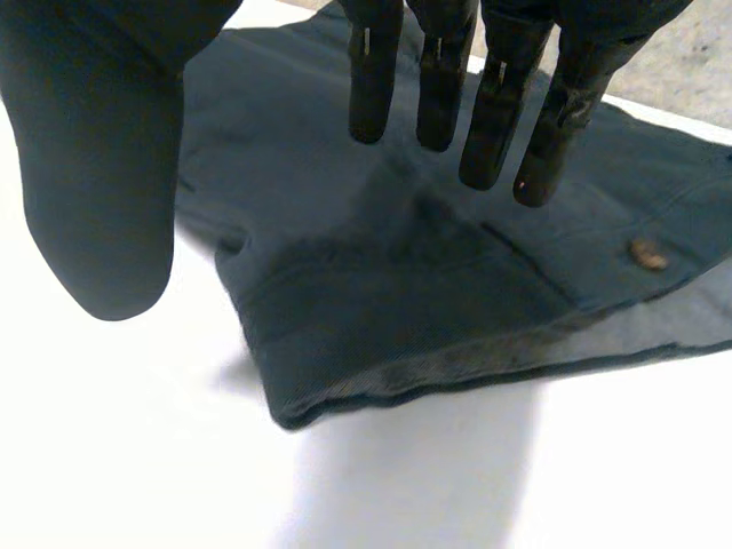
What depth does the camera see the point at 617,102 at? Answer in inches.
23in
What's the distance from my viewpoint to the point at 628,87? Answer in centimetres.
60cm
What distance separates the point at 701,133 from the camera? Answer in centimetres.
55cm
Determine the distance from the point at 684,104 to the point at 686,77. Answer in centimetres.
3cm
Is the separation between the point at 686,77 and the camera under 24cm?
no
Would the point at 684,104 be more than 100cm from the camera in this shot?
no
